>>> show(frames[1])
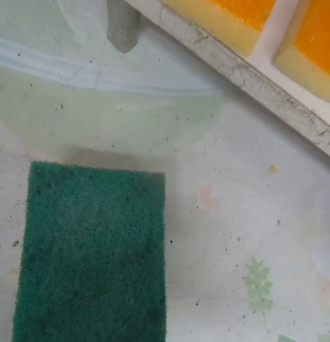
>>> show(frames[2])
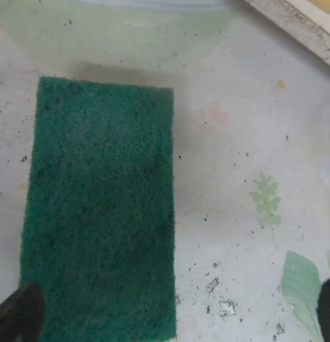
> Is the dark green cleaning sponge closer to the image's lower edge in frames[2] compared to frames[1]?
no
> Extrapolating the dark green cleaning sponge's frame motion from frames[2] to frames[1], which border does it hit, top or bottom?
bottom
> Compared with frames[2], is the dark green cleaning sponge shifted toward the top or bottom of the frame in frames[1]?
bottom
